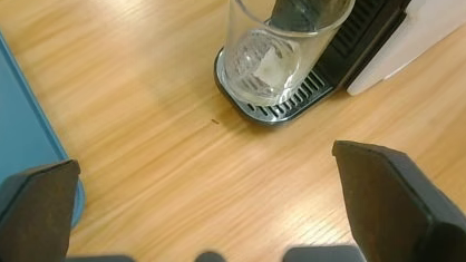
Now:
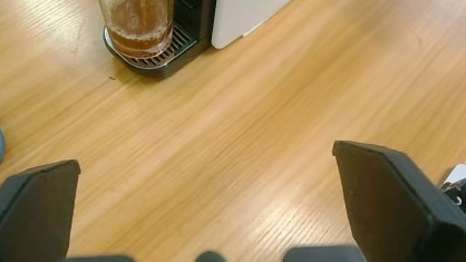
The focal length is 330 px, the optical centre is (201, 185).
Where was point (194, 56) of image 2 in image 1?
[320, 102]
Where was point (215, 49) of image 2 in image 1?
[348, 95]
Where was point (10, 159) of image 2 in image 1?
[89, 217]
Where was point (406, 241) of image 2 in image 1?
on the gripper
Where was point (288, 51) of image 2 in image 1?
[439, 106]
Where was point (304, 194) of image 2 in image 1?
out of view
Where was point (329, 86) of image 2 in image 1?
out of view
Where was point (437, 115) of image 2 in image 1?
out of view
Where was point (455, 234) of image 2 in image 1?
on the gripper
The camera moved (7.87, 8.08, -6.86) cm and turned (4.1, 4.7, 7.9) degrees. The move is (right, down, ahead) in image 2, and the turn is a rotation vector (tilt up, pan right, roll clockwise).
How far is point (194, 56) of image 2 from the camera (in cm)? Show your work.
Match in image 1: (320, 102)
Lens distortion: small
Corrected for the turn = (320, 102) rotated by (-4.1, -4.7, -7.9) degrees = (278, 115)
Shift in x = 278 - 194 = 84 px
Pixels from centre = 278 - 201 = 77 px
Depth = (focal length · move right - pixels from centre · move ahead) / shift = (330 · 7.87 - 77 · (-6.86)) / 84 = (2597.1 - (-528.22)) / 84 = 3125.32 / 84 = 37.2 cm
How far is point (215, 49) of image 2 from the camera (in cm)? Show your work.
Match in image 1: (348, 95)
Lens distortion: small
Corrected for the turn = (348, 95) rotated by (-4.1, -4.7, -7.9) degrees = (303, 106)
Shift in x = 303 - 215 = 88 px
Pixels from centre = 303 - 201 = 102 px
Depth = (focal length · move right - pixels from centre · move ahead) / shift = (330 · 7.87 - 102 · (-6.86)) / 88 = (2597.1 - (-699.72)) / 88 = 3296.82 / 88 = 37.5 cm
